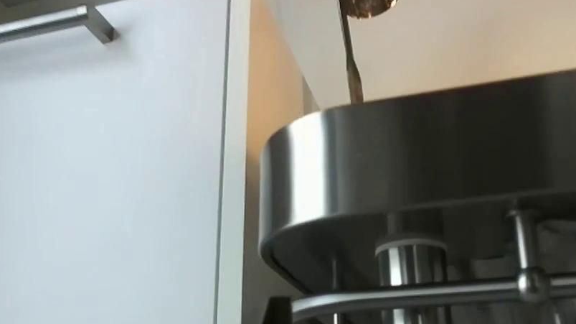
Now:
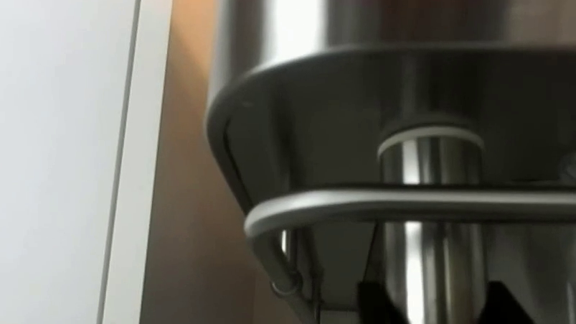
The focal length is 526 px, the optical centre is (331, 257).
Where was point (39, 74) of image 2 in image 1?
[161, 202]
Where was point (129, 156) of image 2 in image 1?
[225, 255]
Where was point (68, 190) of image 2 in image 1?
[186, 284]
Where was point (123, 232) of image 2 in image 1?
[224, 311]
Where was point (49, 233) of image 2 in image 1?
[175, 315]
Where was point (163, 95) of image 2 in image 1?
[245, 207]
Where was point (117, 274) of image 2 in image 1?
out of view
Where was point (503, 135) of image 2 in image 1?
[453, 239]
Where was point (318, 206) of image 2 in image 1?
[326, 304]
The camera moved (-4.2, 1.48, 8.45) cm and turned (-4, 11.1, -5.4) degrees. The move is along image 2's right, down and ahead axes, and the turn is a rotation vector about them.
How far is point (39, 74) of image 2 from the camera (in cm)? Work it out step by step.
Same point in image 1: (161, 202)
Lens distortion: small
With the camera's turn undone = (161, 202) rotated by (4, -11.1, 5.4) degrees = (45, 135)
Shift in y = 135 - 74 = 61 px
Pixels from centre = 135 - 257 = -122 px
Depth = (focal length * move down - pixels from centre * move ahead) / shift = (526 * 1.48 - (-122) * 8.45) / 61 = (778.48 - (-1030.9)) / 61 = 1809.38 / 61 = 29.7 cm
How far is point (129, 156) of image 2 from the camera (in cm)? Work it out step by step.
Same point in image 1: (225, 255)
Lens distortion: small
With the camera's turn undone = (225, 255) rotated by (4, -11.1, 5.4) degrees = (115, 201)
Shift in y = 201 - 156 = 45 px
Pixels from centre = 201 - 257 = -56 px
Depth = (focal length * move down - pixels from centre * move ahead) / shift = (526 * 1.48 - (-56) * 8.45) / 45 = (778.48 - (-473.2)) / 45 = 1251.68 / 45 = 27.8 cm
